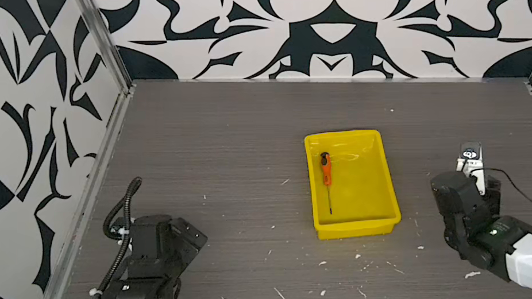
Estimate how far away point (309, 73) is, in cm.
126.7
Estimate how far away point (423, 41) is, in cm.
118.2
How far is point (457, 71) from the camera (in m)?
1.265
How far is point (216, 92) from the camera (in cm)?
123.3
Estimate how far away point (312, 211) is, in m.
0.896
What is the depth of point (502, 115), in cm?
119.2
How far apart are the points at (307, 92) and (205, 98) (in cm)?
29.5
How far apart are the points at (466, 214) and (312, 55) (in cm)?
70.0
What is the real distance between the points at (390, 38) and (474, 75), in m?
0.302
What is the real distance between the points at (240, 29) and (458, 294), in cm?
81.5
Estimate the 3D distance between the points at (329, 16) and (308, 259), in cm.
60.3
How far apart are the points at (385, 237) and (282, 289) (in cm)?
24.2
